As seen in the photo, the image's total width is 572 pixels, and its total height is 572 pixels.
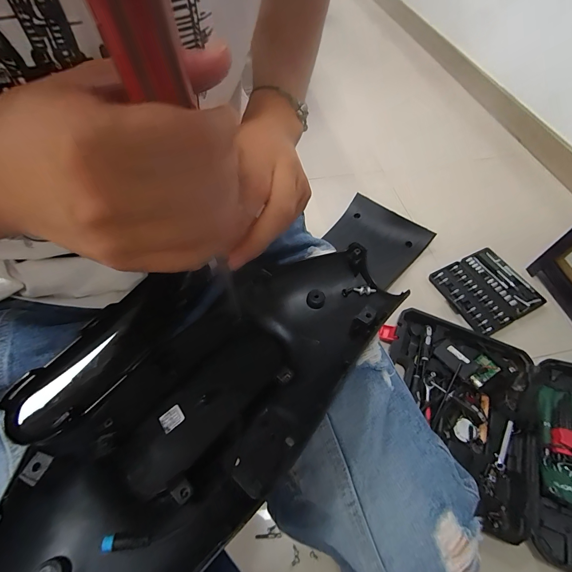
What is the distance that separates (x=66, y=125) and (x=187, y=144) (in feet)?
0.131

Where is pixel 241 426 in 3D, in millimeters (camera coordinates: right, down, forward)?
(-35, 113, 253)

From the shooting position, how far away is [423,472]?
0.235 metres

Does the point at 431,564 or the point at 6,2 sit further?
the point at 431,564

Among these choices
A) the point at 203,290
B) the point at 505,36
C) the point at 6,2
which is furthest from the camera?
the point at 505,36

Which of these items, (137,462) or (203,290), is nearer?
(137,462)

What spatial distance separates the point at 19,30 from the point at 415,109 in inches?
85.22

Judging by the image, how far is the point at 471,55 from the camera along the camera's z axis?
5.143 ft

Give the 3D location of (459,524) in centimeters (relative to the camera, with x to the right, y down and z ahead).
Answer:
(12.3, 16.8, 22.2)

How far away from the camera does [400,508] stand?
0.722 feet

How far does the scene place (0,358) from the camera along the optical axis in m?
0.251

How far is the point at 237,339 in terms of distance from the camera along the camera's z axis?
295 millimetres

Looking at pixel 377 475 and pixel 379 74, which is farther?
pixel 379 74

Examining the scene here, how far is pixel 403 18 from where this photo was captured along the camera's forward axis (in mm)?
2065

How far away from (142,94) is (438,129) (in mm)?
2078

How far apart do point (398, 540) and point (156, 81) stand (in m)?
0.296

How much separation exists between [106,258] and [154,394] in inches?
6.46

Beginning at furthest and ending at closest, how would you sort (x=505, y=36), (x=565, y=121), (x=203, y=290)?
(x=505, y=36), (x=565, y=121), (x=203, y=290)

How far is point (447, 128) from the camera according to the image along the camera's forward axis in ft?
5.764

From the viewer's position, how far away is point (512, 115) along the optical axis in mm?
1458

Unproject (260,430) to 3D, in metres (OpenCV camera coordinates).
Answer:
(-0.020, 0.113, 0.247)

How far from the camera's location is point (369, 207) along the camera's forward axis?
1.078 metres

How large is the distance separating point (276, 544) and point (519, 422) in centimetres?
59.6
